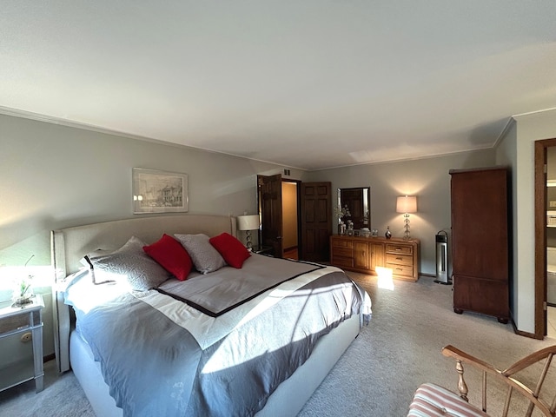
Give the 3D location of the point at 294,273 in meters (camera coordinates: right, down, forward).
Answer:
(0.17, 0.67, 2.41)

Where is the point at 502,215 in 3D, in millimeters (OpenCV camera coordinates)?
(2671, 77, 2789)

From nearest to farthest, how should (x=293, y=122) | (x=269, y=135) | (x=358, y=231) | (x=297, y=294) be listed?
(x=297, y=294) → (x=293, y=122) → (x=269, y=135) → (x=358, y=231)

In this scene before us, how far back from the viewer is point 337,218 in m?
5.73

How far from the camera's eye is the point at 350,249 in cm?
499

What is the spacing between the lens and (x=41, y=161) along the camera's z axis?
7.47 ft

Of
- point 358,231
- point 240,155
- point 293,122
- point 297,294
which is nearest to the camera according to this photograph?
point 297,294

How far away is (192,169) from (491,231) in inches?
161

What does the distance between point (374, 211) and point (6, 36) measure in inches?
212

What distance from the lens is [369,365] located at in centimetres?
212

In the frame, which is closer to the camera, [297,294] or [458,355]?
[458,355]

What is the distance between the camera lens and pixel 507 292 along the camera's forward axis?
2777 mm

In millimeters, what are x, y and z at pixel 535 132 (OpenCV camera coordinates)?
(2641, -779, 2404)

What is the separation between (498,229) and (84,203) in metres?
4.76

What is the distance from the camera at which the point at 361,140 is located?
11.1 ft

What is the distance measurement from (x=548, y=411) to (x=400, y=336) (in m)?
1.74

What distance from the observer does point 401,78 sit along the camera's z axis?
5.61 ft

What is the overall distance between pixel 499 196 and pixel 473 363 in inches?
99.9

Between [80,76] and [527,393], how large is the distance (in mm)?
3004

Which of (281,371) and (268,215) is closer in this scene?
(281,371)

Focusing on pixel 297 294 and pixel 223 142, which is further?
pixel 223 142

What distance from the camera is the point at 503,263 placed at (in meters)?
2.80

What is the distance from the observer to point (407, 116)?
8.15 ft
